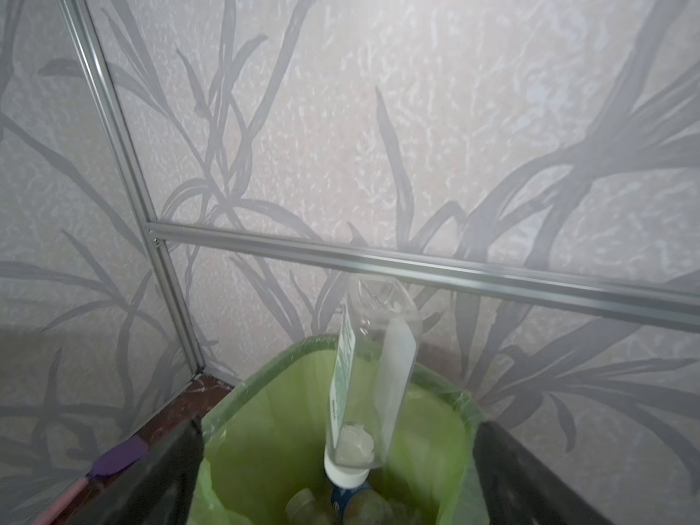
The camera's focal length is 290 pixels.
In this photo, of the point at (569, 71) and the point at (567, 392), the one closer to the camera is the point at (569, 71).
In this image, the depth of the point at (313, 404) is roughly 16.6 in.
Looking through the camera, the point at (239, 308) is about 26.3 in away.
Out of the point at (379, 26) and the point at (634, 129), the one further from the camera is the point at (379, 26).
Measured from the camera, the point at (513, 236) is 14.4 in away.
As the crow flies, the point at (569, 71) to the point at (634, 129) is 3.0 in.
